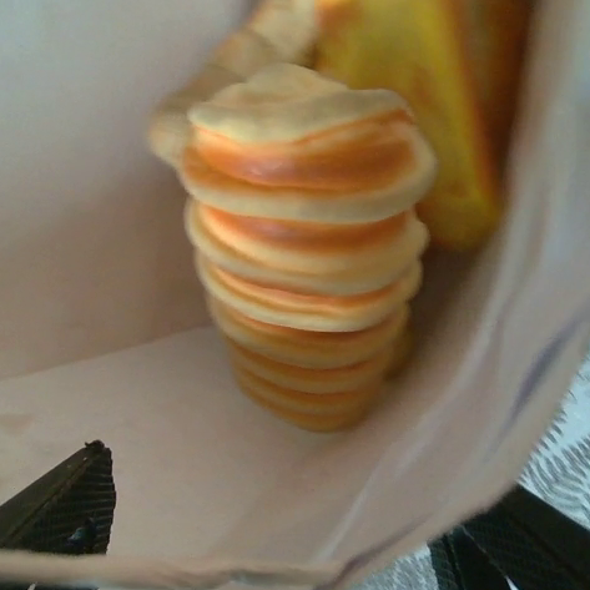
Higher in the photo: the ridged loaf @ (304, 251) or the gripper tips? the ridged loaf @ (304, 251)
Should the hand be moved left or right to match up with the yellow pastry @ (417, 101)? right
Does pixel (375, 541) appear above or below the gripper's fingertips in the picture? below
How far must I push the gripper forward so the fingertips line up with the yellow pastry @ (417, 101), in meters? 0.045 meters
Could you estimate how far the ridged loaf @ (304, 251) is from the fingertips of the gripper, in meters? 0.043 meters
